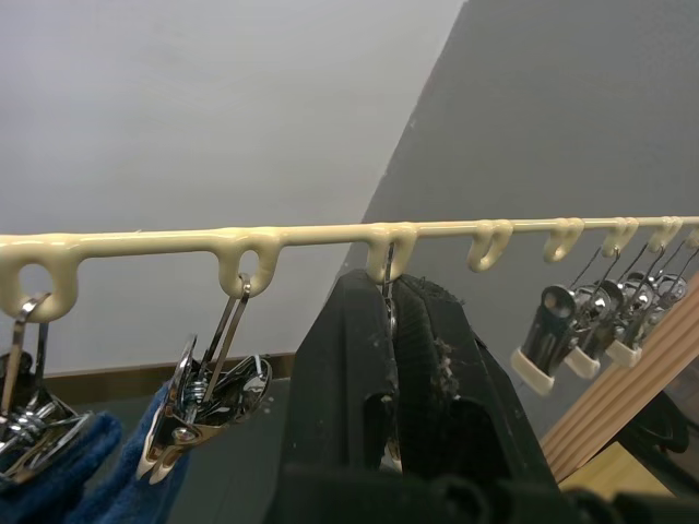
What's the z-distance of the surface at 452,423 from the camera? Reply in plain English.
The z-distance from the camera to the surface at 452,423 is 6.3cm.
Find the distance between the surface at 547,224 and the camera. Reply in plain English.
The surface at 547,224 lies at roughly 13.0cm from the camera.
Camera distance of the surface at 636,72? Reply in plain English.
By my estimate, the surface at 636,72 is 54.3cm from the camera.
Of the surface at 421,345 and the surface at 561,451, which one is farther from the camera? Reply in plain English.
Between the surface at 561,451 and the surface at 421,345, the more distant from the lens is the surface at 561,451.
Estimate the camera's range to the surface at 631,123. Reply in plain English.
The depth at the surface at 631,123 is 55.9cm.
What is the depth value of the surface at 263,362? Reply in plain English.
The camera is separated from the surface at 263,362 by 15.3cm.
